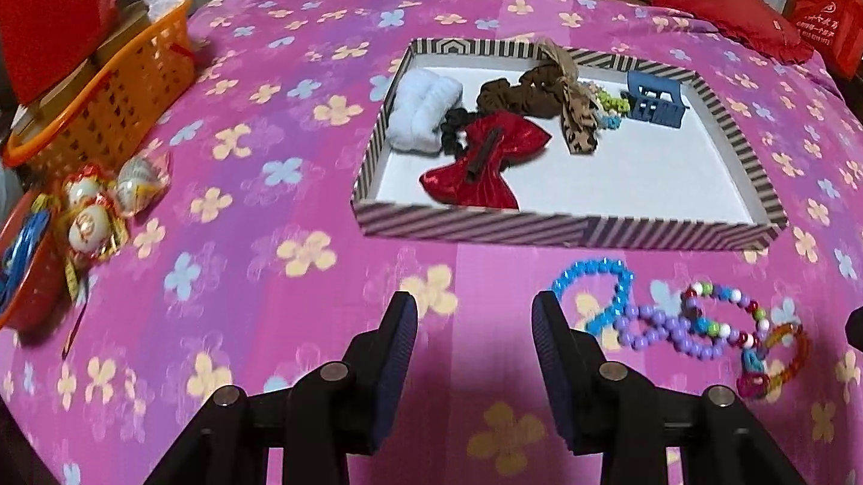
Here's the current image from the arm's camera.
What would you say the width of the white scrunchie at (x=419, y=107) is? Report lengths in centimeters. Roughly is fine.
I'd say 4cm.

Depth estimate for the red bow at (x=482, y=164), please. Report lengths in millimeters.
The red bow at (x=482, y=164) sits about 251mm away.

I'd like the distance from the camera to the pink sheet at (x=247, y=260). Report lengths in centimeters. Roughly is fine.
Looks like 22cm.

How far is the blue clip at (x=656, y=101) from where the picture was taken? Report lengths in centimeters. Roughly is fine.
The blue clip at (x=656, y=101) sits about 32cm away.

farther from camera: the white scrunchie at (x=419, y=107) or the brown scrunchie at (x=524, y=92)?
The brown scrunchie is the more distant one.

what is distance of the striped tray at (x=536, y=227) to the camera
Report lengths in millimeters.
It's about 224mm away.

